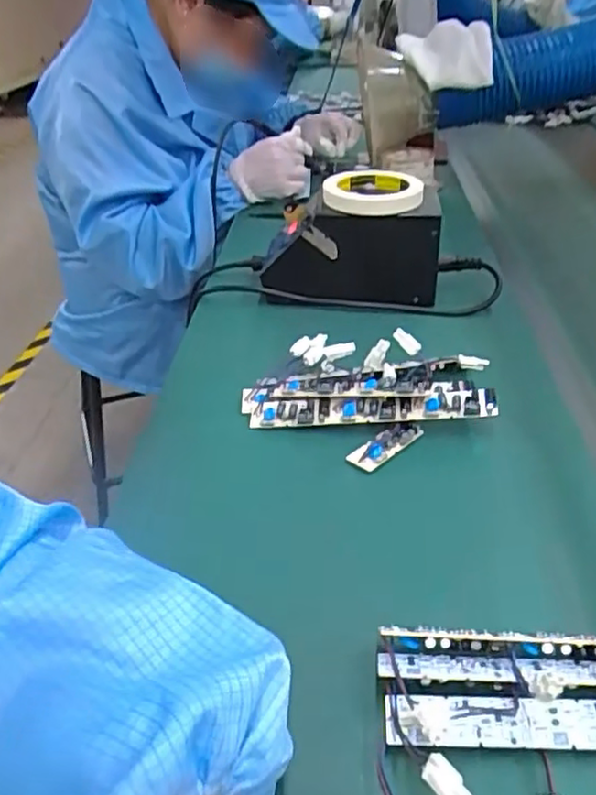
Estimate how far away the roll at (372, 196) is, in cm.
68.2
